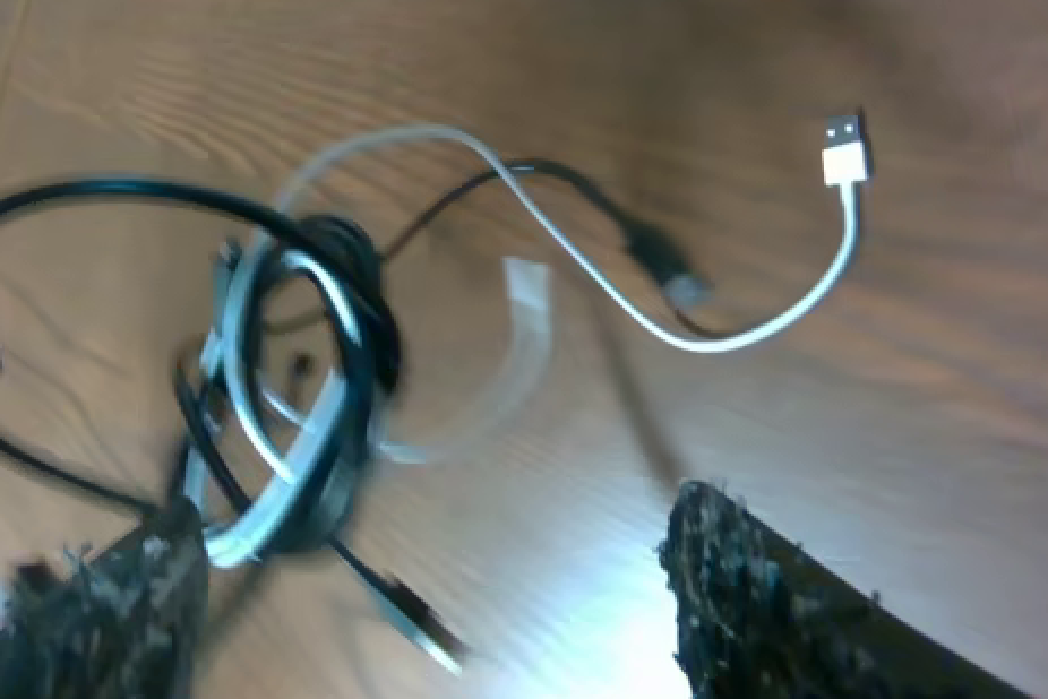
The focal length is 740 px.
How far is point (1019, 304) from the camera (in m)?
0.24
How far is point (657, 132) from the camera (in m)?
0.32
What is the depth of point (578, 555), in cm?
32.5
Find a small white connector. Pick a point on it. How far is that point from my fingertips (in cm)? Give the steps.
Where the fingertips would meet: pixel (417, 572), depth ≈ 9.5 cm
Small white connector: pixel (845, 143), depth ≈ 27.5 cm
Forward = object depth − fingertip depth = 27.5 − 9.5 = 18.0 cm
Right of the fingertips ≈ 16.1 cm
Down from the fingertips ≈ -9.5 cm
Total distance = √(forward² + right² + down²) = √(18.0² + 16.1² + (-9.5)²) = 26.0 cm
